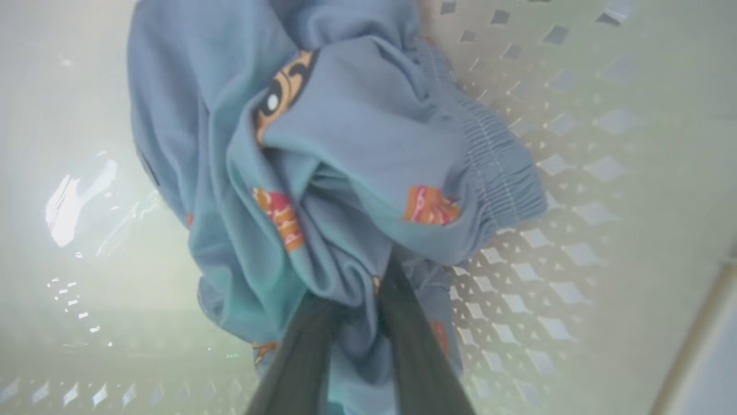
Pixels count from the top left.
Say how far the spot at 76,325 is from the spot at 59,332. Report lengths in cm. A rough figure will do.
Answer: Estimated: 1 cm.
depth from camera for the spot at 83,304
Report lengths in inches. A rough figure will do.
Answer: Roughly 5 in from the viewpoint.
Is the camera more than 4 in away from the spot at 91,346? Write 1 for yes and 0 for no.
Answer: 1
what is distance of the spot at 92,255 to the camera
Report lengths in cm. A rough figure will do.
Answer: 13 cm.
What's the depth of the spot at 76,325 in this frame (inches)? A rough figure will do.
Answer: The camera is 5 in from the spot at 76,325.
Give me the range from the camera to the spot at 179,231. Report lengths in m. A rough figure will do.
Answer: The depth is 0.13 m.
